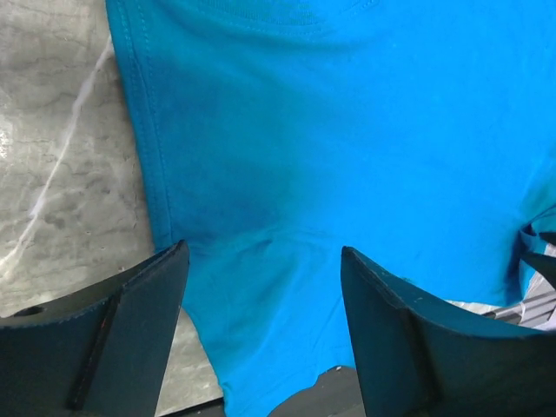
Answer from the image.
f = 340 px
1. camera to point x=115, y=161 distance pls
Around 15.0 centimetres.
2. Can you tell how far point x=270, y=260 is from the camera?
It's about 21.9 centimetres away.
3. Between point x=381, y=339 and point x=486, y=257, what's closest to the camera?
Point x=381, y=339 is nearer.
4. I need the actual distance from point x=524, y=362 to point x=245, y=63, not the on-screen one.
About 15.6 centimetres apart.
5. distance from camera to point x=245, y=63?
Around 16.2 centimetres.
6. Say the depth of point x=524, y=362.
4.3 centimetres, roughly.
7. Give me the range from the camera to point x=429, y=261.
I'd say 33.3 centimetres.
